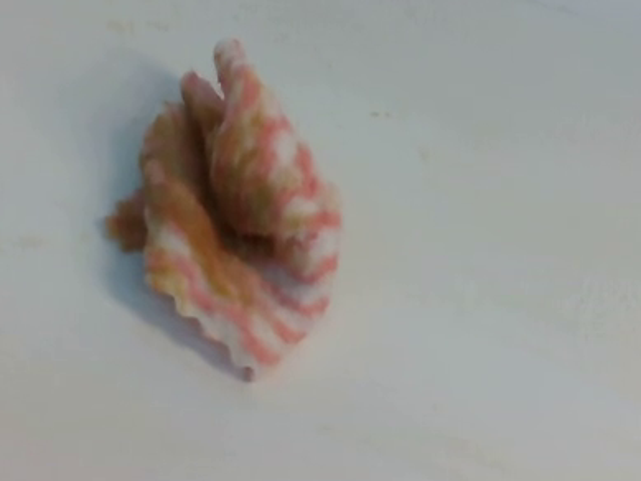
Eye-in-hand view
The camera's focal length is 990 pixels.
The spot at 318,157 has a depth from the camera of 0.410 metres.
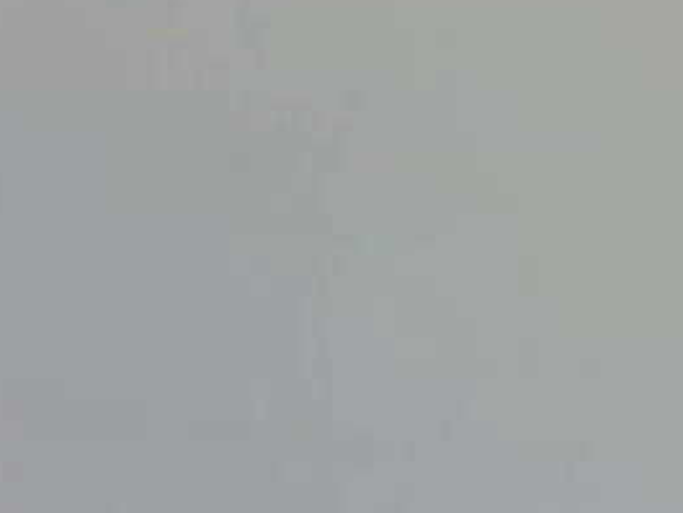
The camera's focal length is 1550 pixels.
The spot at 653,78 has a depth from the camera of 0.550 metres.
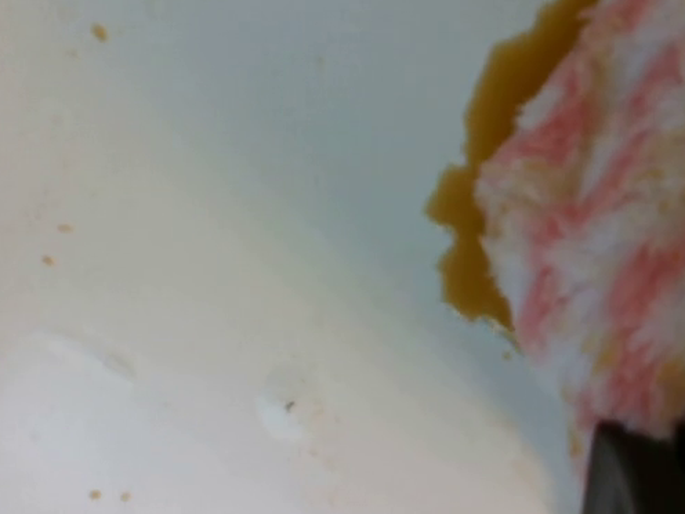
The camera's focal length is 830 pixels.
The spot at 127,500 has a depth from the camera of 0.173 metres.
